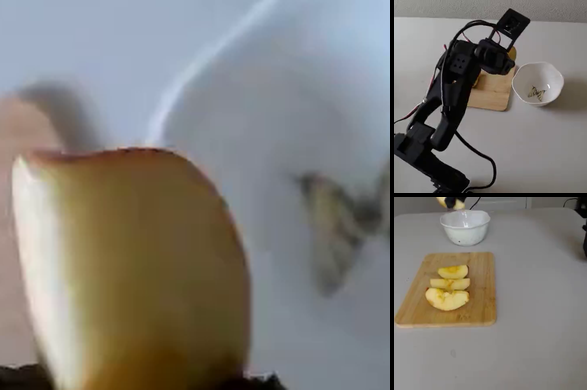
1. How far is pixel (37,124) from where the picture was taken?
22.6 cm
2. Estimate the camera's range to pixel (252,184).
22.6 cm
3. So how far away from us is pixel (328,168) in this picture?
22.8 cm
4. For this image, determine the depth of pixel (4,292).
21.7 cm
5. distance from camera to pixel (348,310)?
22.4 cm
6. depth from camera for pixel (366,324)
22.3 cm
